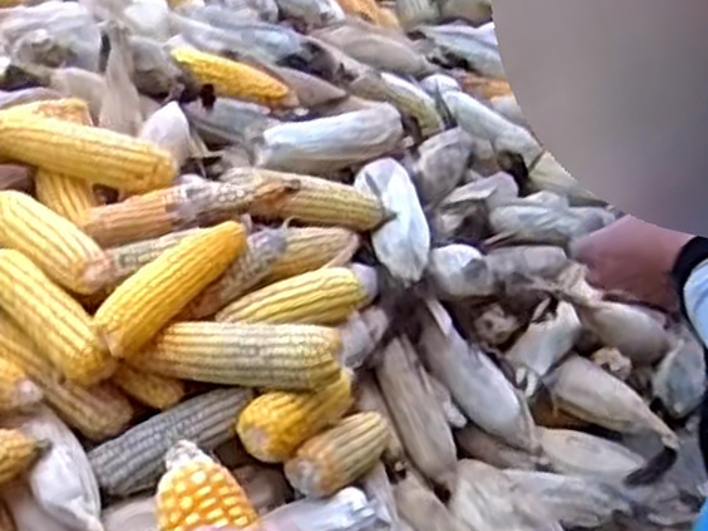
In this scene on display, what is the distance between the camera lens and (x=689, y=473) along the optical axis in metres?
1.082

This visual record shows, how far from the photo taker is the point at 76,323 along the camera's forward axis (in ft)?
2.905

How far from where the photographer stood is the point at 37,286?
0.898 meters

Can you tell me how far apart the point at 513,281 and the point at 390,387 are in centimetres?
18.7

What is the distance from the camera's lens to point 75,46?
1.225 metres

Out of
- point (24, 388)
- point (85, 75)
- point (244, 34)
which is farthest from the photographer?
point (244, 34)

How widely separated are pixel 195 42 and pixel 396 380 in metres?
0.520

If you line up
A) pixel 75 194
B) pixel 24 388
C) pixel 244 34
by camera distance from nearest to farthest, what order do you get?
pixel 24 388 < pixel 75 194 < pixel 244 34

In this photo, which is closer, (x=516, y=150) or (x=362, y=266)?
(x=362, y=266)

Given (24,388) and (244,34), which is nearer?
(24,388)

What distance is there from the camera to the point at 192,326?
2.945 feet

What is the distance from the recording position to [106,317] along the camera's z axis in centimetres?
85.5

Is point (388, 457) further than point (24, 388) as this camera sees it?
Yes

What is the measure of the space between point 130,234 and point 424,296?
12.59 inches

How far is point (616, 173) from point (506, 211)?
14.2 cm

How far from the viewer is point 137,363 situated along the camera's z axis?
912mm

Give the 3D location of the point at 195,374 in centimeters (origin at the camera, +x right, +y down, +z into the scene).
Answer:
(-13.6, 9.3, 89.5)

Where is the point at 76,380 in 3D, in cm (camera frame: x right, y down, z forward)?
(-23.8, 9.9, 89.0)

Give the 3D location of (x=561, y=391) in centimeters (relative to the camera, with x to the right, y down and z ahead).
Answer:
(22.3, 13.6, 114.2)

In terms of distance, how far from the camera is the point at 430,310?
1.091m

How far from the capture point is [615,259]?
0.732 metres

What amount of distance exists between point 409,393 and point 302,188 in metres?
0.236

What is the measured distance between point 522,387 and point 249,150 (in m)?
0.396
